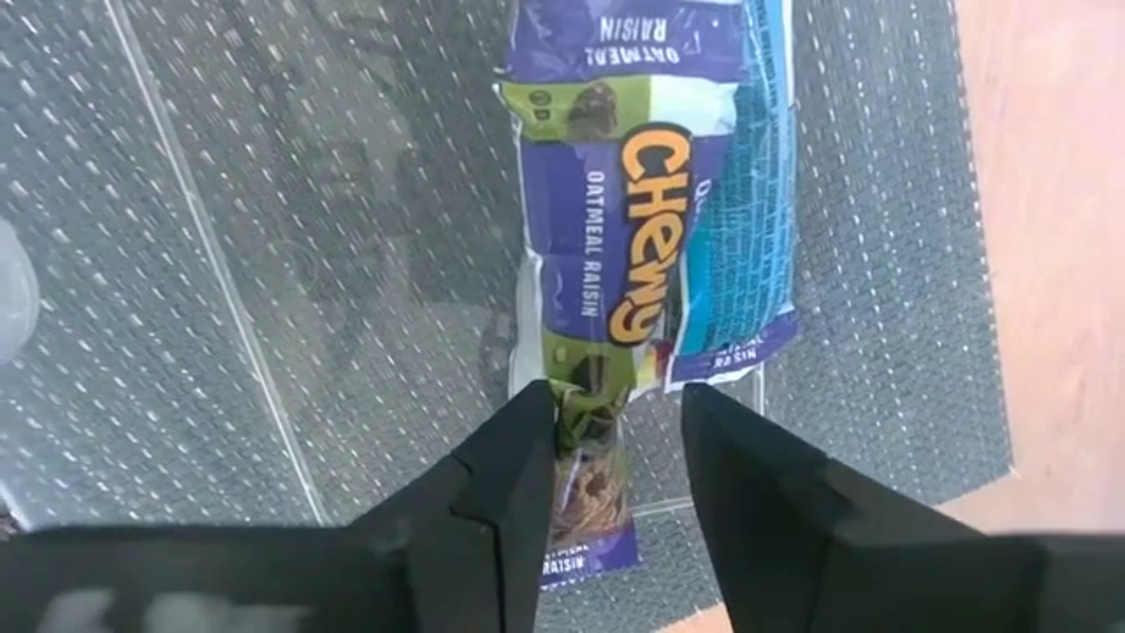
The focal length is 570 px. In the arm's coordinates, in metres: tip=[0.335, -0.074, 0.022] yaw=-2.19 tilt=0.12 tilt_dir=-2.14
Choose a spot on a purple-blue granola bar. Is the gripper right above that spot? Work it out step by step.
Purple-blue granola bar: at (617, 264)
Going straight down, the gripper lands at: (615, 415)
Gap right in the image ≈ -0.003 m
Gap up in the image ≈ 0.032 m
Image right, in the arm's axes = (cos(yaw), sin(yaw)) = (cos(-2.19), sin(-2.19)) = (-0.580, -0.814)
Image up, in the arm's axes = (-sin(yaw), cos(yaw)) = (0.814, -0.580)
Move = gap right × image right + gap up × image up = -0.003 × (-0.580, -0.814) + 0.032 × (0.814, -0.580) = (0.028, -0.016) m
New position = tip + move = (0.335, -0.074) + (0.028, -0.016) = (0.363, -0.090) m
Length of the move = √(0.028² + (-0.016)²) = 0.032 m
Lined up (within 0.02 m)? 0.032 ≥ 0.02, so no
